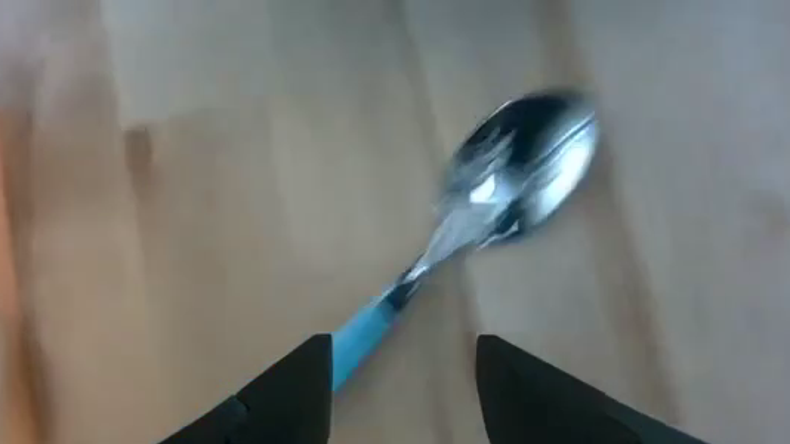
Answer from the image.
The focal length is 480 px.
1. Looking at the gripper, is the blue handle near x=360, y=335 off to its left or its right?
Left.
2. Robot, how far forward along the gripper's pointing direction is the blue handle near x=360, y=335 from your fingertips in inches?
Approx. 0.5 in.
